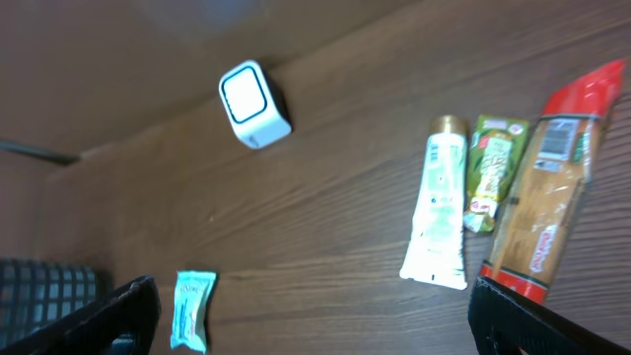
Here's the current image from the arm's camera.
- Report the vector from the camera to the black barcode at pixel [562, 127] as three numbers in mm, with axes x right, y up, z backward.
= (269, 52, -340)
